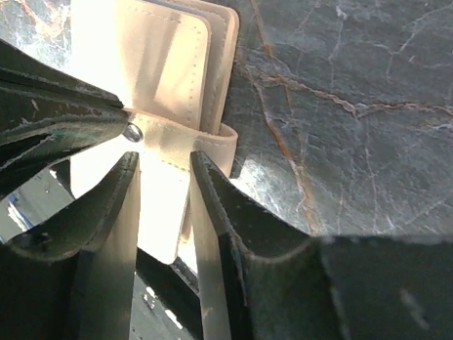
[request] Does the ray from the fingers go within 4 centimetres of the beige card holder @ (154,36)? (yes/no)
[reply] yes
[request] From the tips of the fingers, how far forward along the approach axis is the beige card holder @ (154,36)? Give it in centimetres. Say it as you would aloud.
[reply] three centimetres
